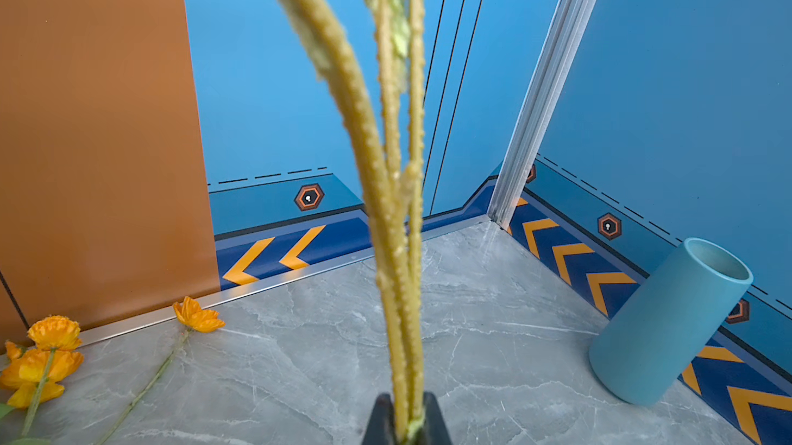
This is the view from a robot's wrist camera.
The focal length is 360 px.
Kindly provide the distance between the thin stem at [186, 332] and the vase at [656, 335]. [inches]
23 in.
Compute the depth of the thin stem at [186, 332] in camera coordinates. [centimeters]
46 cm.
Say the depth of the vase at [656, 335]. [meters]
0.45 m.
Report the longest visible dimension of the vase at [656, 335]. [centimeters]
22 cm.
